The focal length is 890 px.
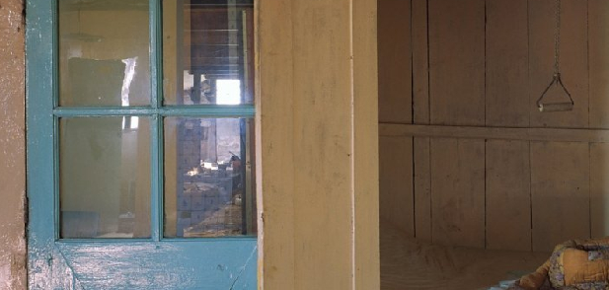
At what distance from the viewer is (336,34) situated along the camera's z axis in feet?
9.84

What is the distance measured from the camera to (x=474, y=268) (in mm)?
5094

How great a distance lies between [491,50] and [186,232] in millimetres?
3189

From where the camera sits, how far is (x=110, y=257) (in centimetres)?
322

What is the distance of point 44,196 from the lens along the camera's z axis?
10.6 feet

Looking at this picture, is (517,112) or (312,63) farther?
(517,112)

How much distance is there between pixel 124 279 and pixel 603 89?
362 centimetres

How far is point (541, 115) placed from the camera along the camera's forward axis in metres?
5.71

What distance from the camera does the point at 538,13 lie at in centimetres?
572

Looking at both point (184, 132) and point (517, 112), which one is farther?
point (517, 112)

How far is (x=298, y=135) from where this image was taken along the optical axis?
2.92m

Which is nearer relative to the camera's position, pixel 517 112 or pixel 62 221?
pixel 62 221

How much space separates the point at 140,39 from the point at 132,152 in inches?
15.8

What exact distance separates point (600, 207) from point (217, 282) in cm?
331

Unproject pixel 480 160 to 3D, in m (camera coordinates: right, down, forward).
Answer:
(1.15, 0.10, 5.78)

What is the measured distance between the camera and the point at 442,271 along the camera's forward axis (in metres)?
5.03

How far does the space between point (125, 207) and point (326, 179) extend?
760 millimetres

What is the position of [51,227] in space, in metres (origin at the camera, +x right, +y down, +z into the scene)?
(-0.89, 0.29, 3.23)

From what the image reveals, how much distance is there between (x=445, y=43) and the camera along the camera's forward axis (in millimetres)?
5830

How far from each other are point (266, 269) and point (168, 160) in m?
0.63

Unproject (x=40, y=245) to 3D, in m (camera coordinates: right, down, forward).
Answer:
(-0.93, 0.35, 3.23)
